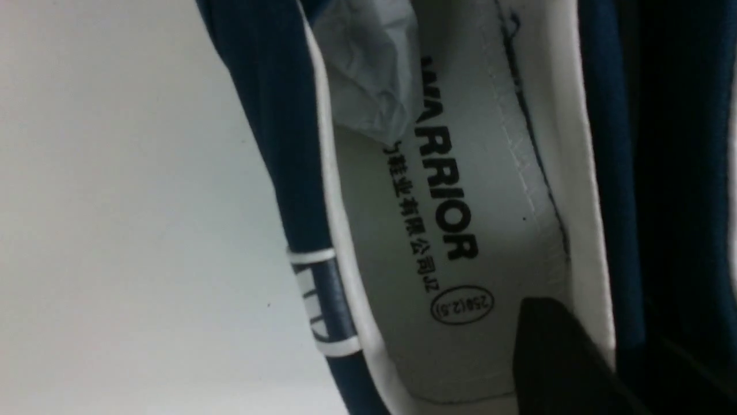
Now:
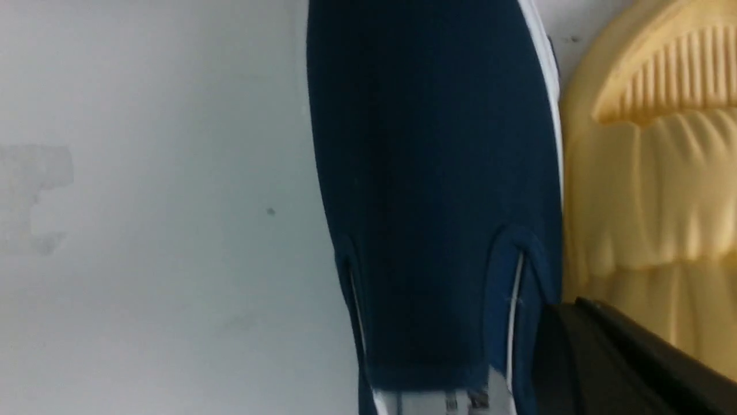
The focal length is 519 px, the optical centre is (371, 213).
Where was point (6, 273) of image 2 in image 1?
out of view
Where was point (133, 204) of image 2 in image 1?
out of view
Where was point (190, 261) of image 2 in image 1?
out of view
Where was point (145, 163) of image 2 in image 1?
out of view
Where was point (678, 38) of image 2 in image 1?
out of view
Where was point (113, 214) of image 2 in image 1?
out of view
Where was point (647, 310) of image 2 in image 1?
out of view
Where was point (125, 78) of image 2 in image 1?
out of view
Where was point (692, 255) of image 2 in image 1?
out of view
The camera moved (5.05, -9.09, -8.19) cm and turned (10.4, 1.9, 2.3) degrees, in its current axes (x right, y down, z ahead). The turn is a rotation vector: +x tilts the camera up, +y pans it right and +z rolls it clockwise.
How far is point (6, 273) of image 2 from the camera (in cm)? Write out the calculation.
Match in image 1: out of view, so can't triangulate
Depth ~ 23.1 cm
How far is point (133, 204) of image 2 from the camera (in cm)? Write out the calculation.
Match in image 1: out of view, so can't triangulate
Depth ~ 22.7 cm
